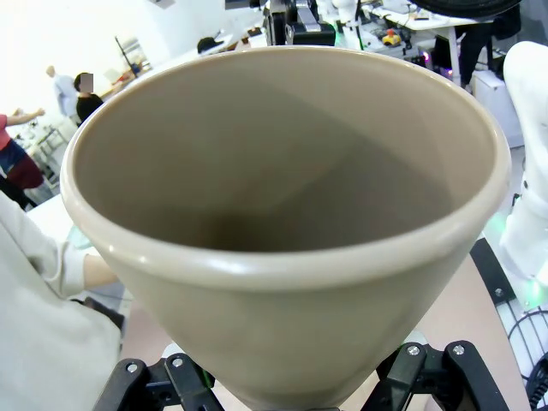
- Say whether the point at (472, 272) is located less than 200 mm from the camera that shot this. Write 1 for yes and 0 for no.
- 0
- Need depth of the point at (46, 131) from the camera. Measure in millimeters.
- The camera sees the point at (46, 131) at a depth of 4526 mm.
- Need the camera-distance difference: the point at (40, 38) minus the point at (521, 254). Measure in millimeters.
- The distance from the camera to the point at (40, 38) minus the distance to the point at (521, 254) comes out to 2508 mm.
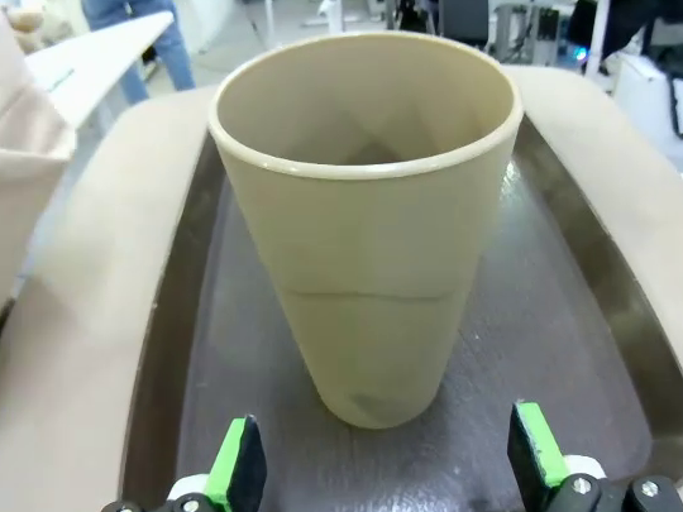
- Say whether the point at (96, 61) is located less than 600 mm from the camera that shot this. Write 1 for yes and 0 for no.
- 0
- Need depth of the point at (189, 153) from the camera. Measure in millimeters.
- The camera sees the point at (189, 153) at a depth of 418 mm.
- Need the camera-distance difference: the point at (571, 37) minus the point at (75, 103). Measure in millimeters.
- The distance from the camera to the point at (571, 37) minus the distance to the point at (75, 103) comes out to 1203 mm.
